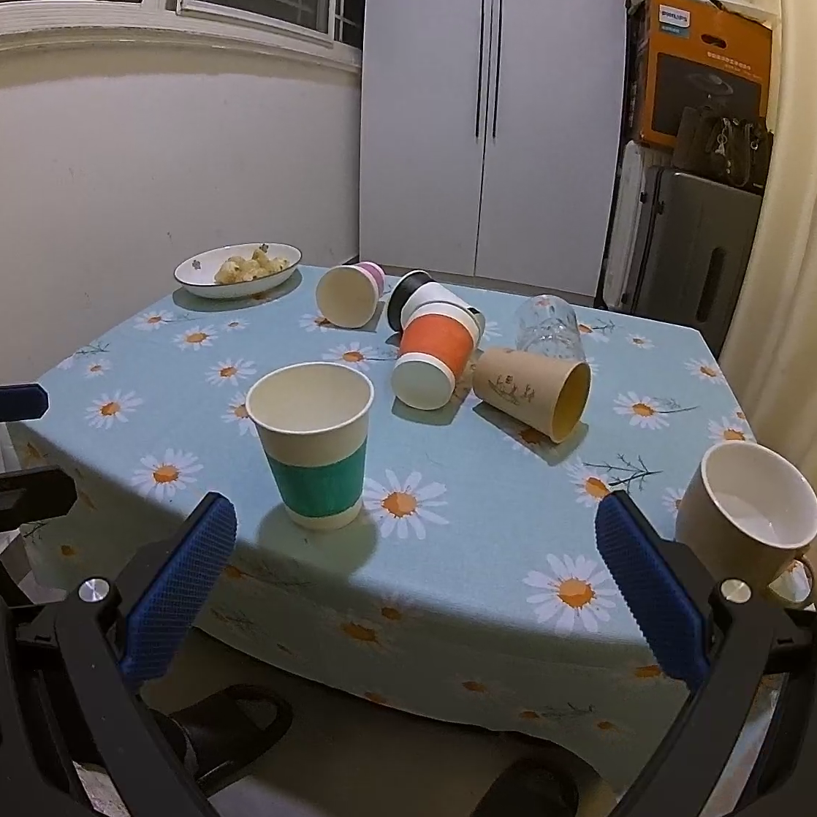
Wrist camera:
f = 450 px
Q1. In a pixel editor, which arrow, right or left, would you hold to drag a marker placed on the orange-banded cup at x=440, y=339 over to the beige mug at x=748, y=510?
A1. Right

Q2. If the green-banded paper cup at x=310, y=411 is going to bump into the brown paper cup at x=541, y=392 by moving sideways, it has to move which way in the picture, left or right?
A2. Right

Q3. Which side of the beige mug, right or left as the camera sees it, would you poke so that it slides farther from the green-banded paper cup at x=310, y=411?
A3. Left

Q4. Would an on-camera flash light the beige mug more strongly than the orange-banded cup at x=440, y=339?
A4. Yes

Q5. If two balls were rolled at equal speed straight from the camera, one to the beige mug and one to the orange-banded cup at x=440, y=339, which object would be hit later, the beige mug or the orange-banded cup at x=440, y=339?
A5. The orange-banded cup

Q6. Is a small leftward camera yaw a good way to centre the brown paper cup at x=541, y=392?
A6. No

